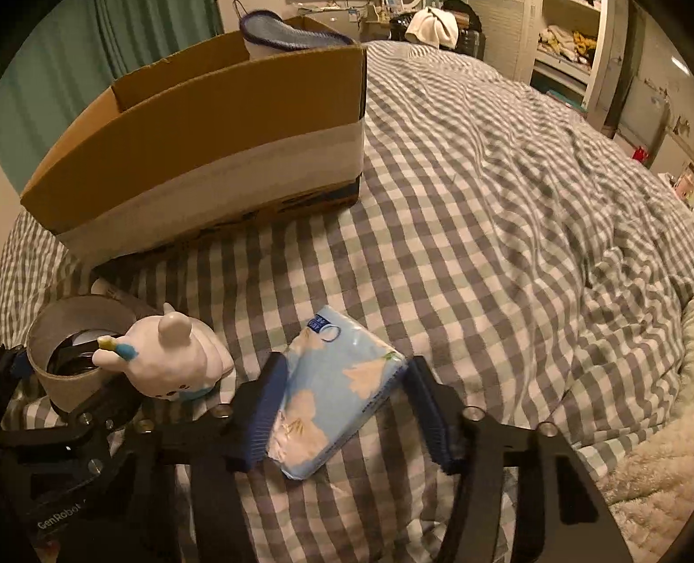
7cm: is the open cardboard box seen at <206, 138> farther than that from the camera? Yes.
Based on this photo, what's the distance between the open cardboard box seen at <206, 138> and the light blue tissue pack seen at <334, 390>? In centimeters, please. Best guess: 12.6cm.
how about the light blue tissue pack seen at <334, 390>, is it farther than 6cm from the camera Yes.
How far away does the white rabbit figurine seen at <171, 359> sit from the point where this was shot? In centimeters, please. It's 9.5cm away.
